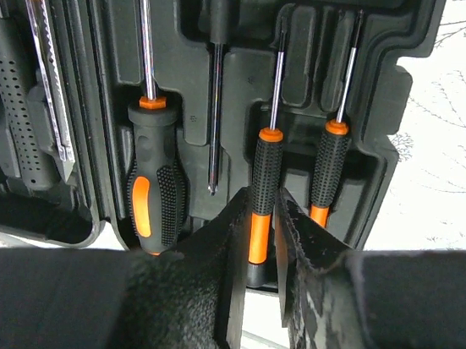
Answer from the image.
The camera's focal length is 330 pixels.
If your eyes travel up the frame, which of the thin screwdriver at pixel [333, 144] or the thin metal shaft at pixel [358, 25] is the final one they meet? The thin metal shaft
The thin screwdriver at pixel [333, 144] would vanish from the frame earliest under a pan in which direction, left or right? Left
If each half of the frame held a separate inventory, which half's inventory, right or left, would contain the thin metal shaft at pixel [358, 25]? Right
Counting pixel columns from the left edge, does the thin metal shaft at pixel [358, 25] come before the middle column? No
